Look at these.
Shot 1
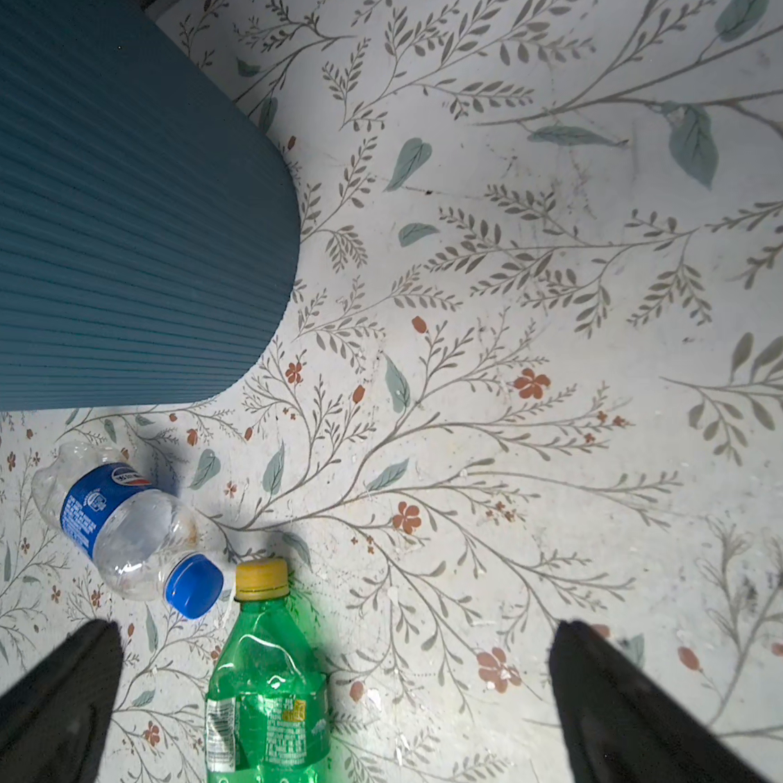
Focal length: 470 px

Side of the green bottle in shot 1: left.
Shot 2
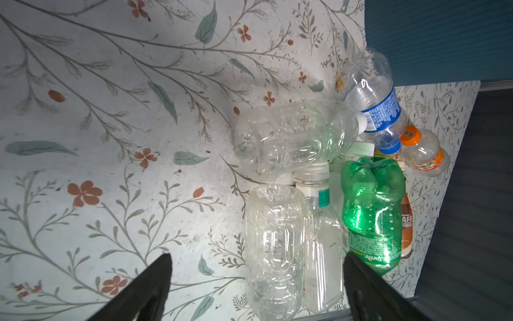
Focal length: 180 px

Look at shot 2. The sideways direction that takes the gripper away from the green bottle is left.
